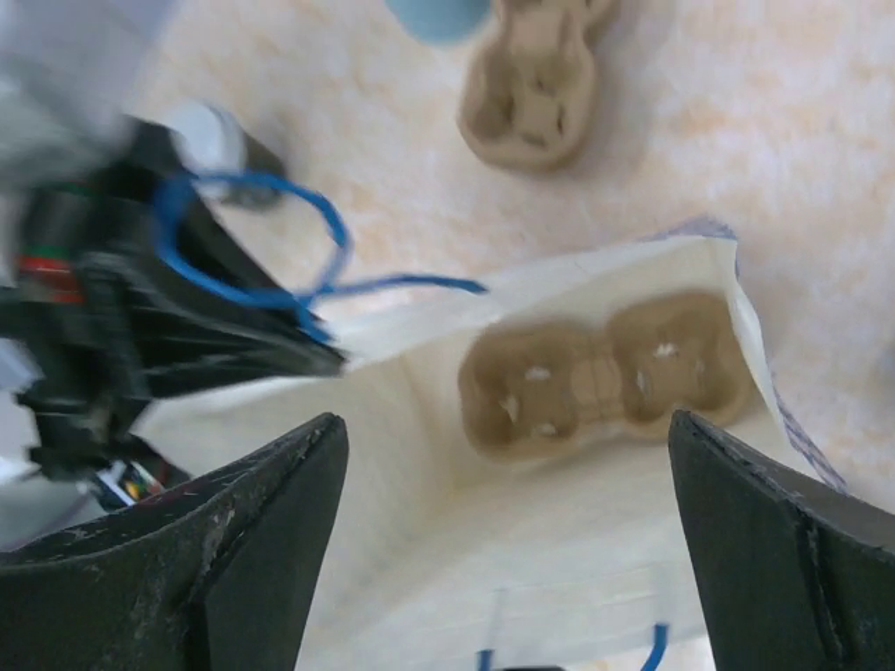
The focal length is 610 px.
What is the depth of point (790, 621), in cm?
8.4
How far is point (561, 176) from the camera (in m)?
0.537
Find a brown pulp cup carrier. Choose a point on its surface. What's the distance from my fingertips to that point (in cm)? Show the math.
Where the fingertips would meet: pixel (507, 423), depth ≈ 14.9 cm
Brown pulp cup carrier: pixel (529, 98), depth ≈ 51.7 cm
Ahead = object depth - fingertip depth = 51.7 - 14.9 = 36.8 cm
Right of the fingertips ≈ 0.9 cm
Down from the fingertips ≈ -22.7 cm
Distance = √(ahead² + right² + down²) = √(36.8² + 0.9² + (-22.7)²) = 43.2 cm
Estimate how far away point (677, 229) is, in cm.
50.9
